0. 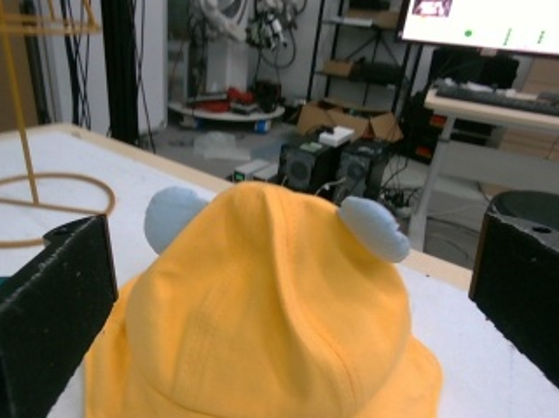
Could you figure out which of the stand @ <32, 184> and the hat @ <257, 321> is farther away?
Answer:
stand
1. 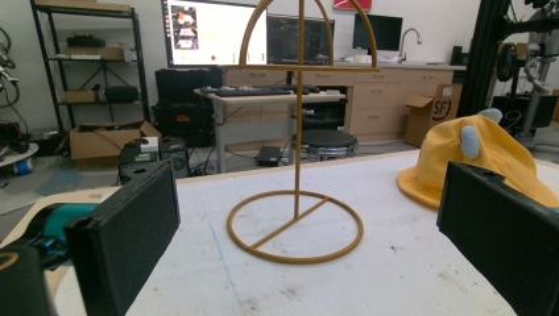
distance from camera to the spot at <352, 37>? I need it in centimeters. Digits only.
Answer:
332
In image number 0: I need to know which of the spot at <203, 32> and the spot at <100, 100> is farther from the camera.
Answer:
spot at <203, 32>
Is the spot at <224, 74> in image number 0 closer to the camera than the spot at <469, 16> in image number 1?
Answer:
yes
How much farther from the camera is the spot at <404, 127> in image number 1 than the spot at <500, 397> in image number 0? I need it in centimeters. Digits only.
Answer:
301
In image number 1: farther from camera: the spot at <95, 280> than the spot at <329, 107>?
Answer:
no
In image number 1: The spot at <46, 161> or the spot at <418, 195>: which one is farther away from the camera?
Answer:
spot at <46, 161>
